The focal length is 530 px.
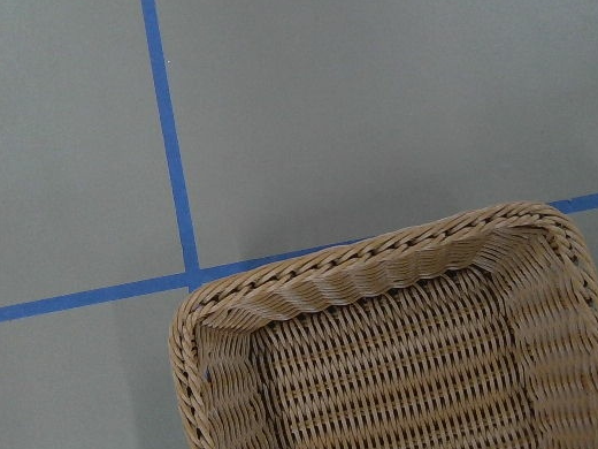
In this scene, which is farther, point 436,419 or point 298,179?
point 298,179

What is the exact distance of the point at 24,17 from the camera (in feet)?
1.351

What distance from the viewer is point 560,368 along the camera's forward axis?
32.0 cm

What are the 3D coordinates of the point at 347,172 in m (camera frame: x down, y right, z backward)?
(-0.038, 0.035, -0.385)

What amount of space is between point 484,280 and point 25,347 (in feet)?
1.065

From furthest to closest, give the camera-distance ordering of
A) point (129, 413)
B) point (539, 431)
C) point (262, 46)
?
point (262, 46) > point (129, 413) > point (539, 431)

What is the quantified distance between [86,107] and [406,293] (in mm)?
269

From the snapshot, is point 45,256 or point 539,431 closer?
point 539,431

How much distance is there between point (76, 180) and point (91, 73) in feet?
0.268

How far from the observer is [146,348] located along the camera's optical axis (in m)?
0.379

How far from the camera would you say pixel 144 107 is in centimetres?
39.9

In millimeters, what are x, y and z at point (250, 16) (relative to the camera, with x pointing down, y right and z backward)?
(-156, -37, -402)

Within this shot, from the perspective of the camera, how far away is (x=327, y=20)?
1.307 feet

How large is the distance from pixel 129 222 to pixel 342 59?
196 millimetres

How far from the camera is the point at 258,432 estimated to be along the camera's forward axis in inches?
13.67

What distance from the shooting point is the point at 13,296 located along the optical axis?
1.276 feet

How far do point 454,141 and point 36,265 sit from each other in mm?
316

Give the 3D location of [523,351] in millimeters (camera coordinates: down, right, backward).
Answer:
(83, 146, -343)

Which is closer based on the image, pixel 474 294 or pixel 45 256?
pixel 474 294

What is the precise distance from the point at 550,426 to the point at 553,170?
6.80 inches

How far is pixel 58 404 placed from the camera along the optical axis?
0.378 m

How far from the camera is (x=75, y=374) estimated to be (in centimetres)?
38.0

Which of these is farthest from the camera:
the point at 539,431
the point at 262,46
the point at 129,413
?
the point at 262,46
